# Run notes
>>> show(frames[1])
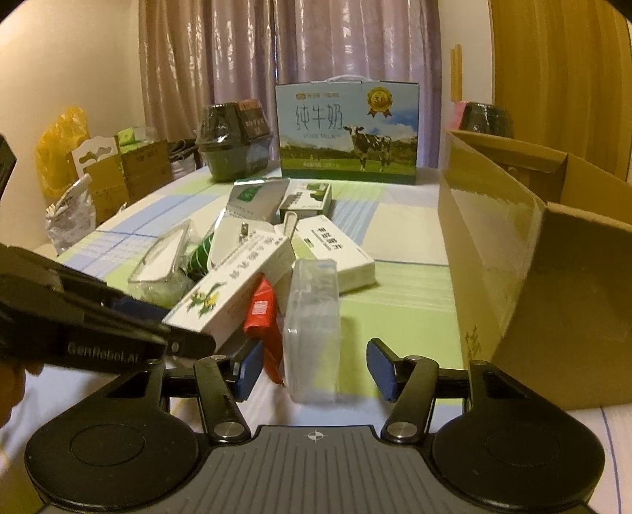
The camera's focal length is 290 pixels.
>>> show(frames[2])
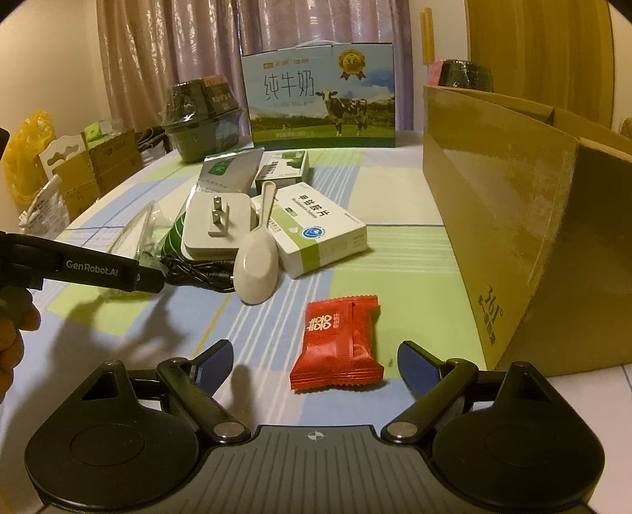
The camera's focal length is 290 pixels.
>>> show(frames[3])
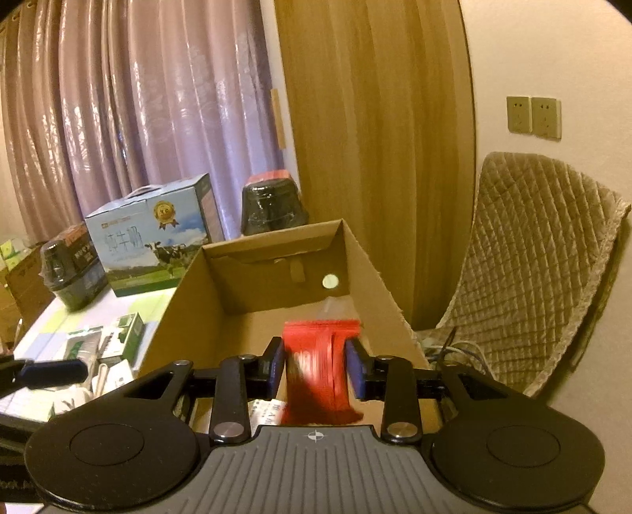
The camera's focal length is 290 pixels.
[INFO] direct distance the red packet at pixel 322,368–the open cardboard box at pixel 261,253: 31 cm.
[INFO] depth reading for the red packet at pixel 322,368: 13 cm.
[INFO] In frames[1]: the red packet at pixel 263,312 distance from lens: 16 cm.
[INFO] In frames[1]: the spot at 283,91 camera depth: 49 cm.
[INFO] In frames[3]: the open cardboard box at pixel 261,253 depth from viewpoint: 42 cm.
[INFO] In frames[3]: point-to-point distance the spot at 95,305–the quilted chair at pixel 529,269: 97 cm.
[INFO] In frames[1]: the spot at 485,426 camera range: 5 cm.
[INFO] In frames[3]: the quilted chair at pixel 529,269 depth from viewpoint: 50 cm.
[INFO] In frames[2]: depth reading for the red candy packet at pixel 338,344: 15 cm.
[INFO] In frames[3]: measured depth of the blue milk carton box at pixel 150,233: 51 cm.
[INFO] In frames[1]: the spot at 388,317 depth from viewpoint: 23 cm.
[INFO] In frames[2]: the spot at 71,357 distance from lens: 17 cm.
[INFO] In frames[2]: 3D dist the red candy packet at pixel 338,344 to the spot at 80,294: 27 cm.
